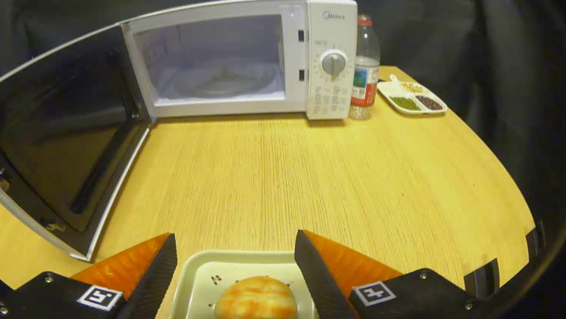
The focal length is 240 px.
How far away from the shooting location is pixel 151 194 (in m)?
0.297

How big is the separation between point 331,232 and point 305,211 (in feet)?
0.146

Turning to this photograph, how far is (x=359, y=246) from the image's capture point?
0.818ft

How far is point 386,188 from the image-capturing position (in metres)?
0.318

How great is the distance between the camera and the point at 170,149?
0.374 metres

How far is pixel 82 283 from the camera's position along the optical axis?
0.057m

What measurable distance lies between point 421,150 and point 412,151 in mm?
21

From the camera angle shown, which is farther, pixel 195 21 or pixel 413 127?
pixel 413 127

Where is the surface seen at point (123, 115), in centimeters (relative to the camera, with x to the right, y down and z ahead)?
(-25.5, -8.0, 32.7)

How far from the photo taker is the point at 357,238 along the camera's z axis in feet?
0.845

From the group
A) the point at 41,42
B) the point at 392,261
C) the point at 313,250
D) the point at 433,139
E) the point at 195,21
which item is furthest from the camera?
the point at 41,42

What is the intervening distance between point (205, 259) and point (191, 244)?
3.2 cm

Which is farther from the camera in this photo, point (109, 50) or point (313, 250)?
point (109, 50)

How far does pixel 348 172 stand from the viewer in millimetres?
343

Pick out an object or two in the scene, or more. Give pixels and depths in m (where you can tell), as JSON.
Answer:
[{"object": "bottle", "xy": [365, 66], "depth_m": 0.382}, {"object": "microwave", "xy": [243, 59]}]

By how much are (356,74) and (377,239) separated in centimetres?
30.7

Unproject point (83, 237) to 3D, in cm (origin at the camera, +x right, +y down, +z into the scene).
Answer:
(-21.4, 10.8, 19.0)

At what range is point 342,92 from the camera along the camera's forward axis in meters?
0.393
